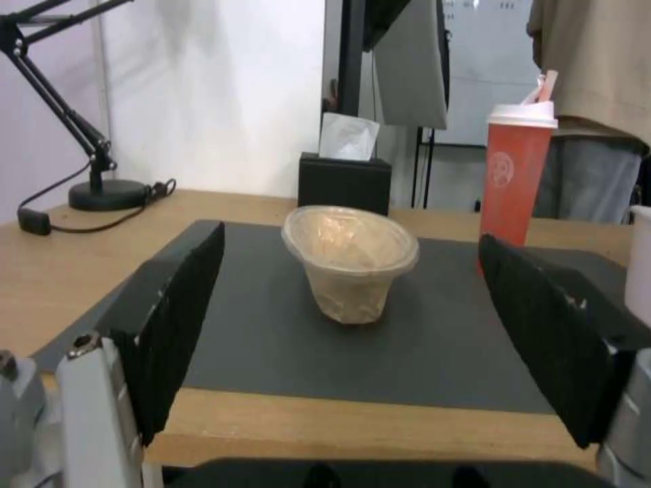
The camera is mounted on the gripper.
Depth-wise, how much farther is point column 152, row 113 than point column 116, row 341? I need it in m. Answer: 0.726
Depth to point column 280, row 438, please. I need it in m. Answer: 0.238
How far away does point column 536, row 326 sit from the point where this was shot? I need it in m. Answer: 0.093
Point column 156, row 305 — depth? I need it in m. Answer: 0.084
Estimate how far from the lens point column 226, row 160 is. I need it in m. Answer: 0.823
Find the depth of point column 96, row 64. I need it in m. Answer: 0.763
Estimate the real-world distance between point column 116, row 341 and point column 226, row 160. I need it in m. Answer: 0.792
